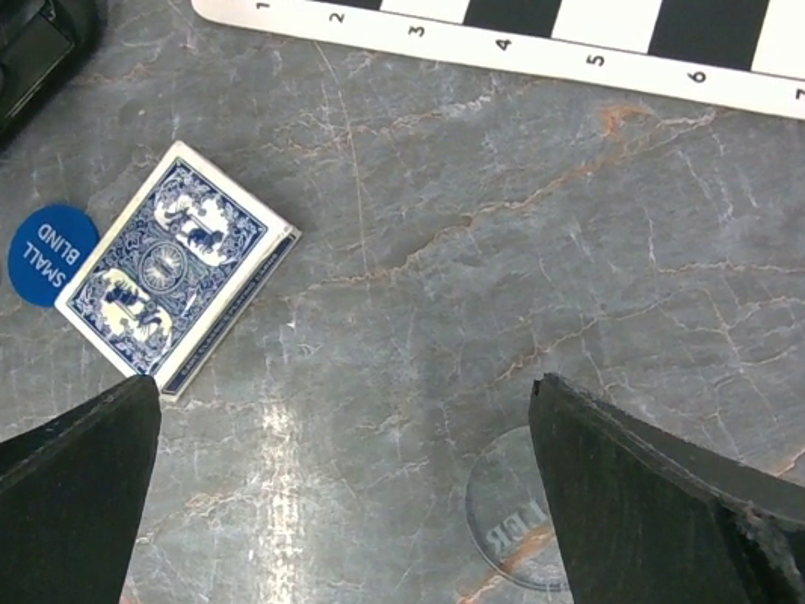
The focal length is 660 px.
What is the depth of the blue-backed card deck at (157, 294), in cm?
27.2
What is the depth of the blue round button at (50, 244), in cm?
31.1
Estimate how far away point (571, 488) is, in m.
0.121
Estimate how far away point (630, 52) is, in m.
0.252
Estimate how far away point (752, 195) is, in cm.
23.4
